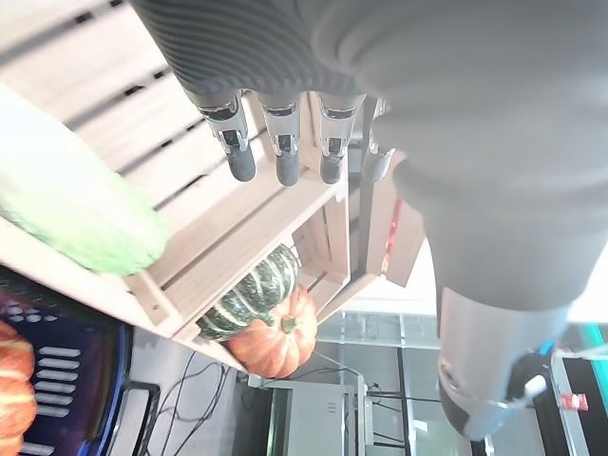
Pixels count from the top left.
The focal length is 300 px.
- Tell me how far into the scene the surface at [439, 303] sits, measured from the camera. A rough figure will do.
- 77mm.
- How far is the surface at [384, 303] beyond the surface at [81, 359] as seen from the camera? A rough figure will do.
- 632mm.
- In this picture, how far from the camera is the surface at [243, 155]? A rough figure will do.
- 154mm.
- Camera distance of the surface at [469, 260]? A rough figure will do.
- 62mm.
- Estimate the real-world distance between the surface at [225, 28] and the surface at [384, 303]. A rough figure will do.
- 1066mm.
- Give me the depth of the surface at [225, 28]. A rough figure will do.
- 66mm.
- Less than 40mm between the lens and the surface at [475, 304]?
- No.
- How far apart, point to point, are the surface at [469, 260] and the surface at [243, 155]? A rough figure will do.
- 124mm.
